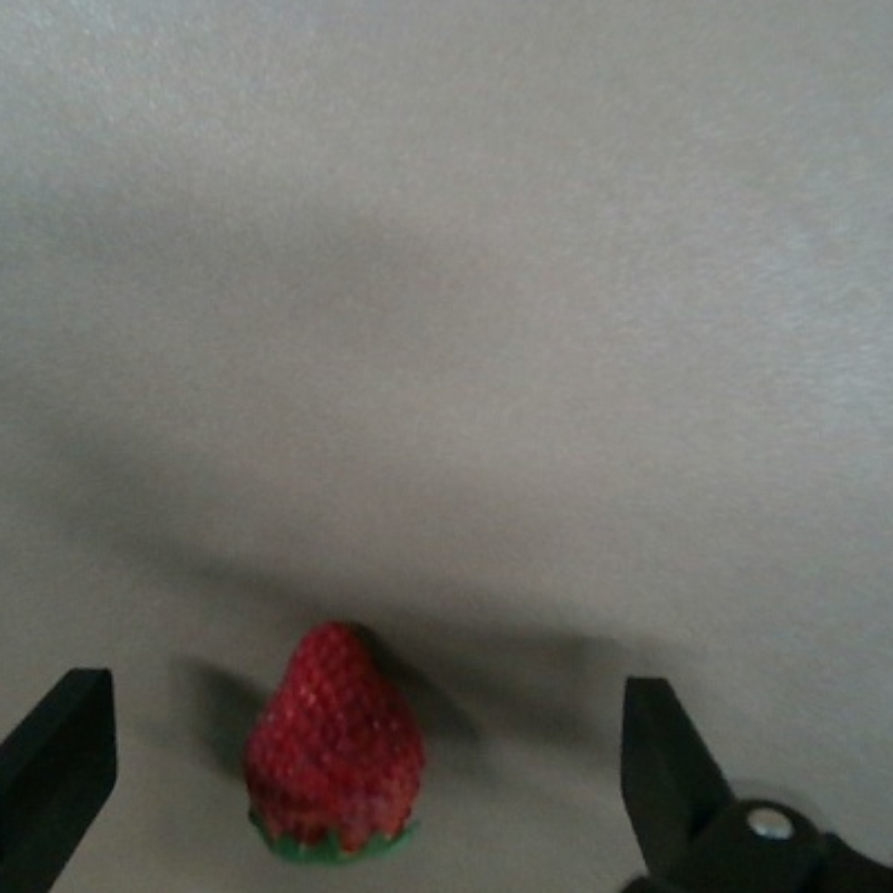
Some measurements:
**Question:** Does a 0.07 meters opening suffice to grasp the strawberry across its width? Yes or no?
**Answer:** Yes

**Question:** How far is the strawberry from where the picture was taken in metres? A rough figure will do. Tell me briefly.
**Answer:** The distance from the camera to the strawberry is 0.14 meters.

